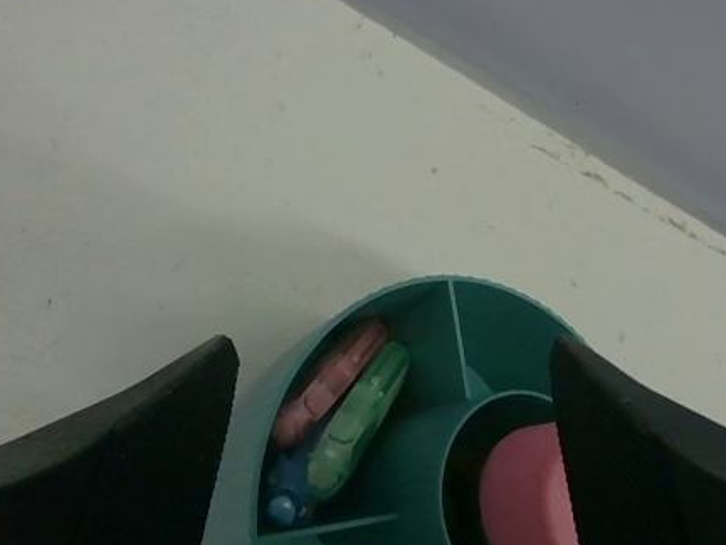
Estimate the true distance between the spot at <394, 323> and the spot at <471, 480>. Roughly is fine. Tell me briefly.
Just about 8 centimetres.

Need to know how much deeper the spot at <659, 362> is than the spot at <173, 12>. Roughly is fine. Answer in a sentence.
My estimate is 6 centimetres.

I need the depth offset of the spot at <394, 323> relative to the spot at <251, 444>, please. Roughly is fine. Answer in a sentence.
It's 6 centimetres deeper.

Is the spot at <471, 480> farther from the camera than the spot at <489, 162>, or is it the other way around? Answer in a sentence.
I'd go with the spot at <489, 162>.

How far from the camera would you say the spot at <699, 455> is? Roughly is fine. Tell me briefly.
Close to 8 centimetres.

The spot at <699, 455> from the spot at <489, 162>, distance? Roughly is fine. Tell me briefly.
Approximately 32 centimetres.

